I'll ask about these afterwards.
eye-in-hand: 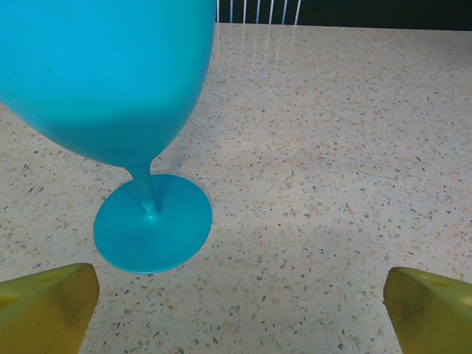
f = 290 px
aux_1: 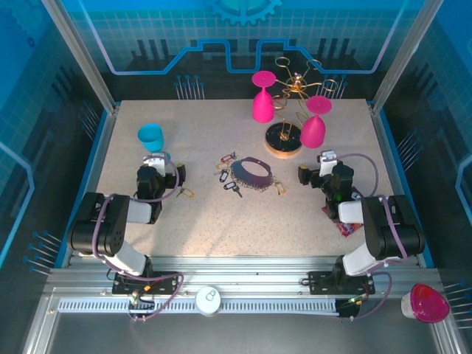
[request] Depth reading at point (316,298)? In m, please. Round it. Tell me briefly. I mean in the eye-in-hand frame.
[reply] Point (316,298) appears at a camera distance of 0.16 meters.
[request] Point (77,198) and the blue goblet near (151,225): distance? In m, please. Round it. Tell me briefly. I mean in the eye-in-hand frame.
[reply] Going straight from point (77,198) to the blue goblet near (151,225) covers 0.06 meters.
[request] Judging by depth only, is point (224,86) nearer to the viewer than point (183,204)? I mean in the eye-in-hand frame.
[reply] No
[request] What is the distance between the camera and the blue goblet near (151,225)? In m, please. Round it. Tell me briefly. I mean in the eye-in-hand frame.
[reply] The range from the camera to the blue goblet near (151,225) is 0.18 meters.
